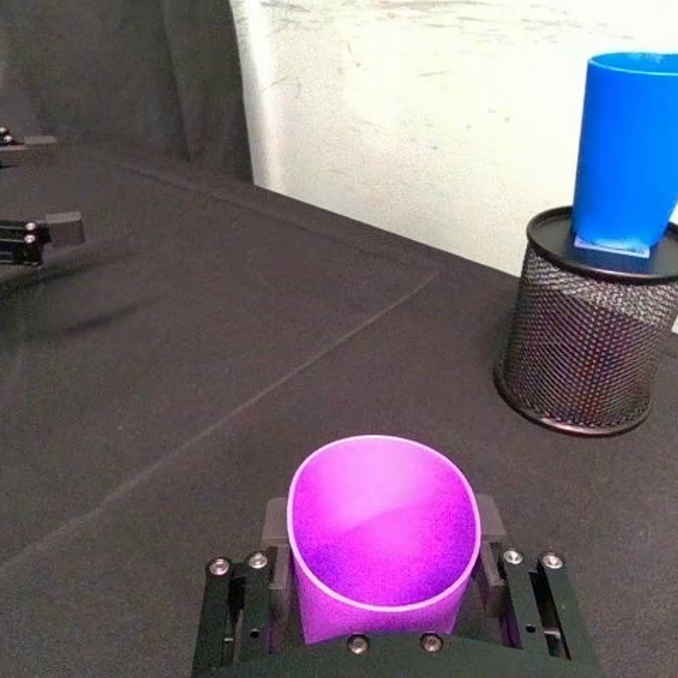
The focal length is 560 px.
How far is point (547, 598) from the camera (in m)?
0.134
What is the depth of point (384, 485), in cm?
16.8
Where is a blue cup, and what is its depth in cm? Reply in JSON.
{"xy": [653, 106], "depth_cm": 23.0}
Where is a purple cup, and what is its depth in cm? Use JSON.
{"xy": [383, 509], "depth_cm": 17.0}
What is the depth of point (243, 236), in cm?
51.7
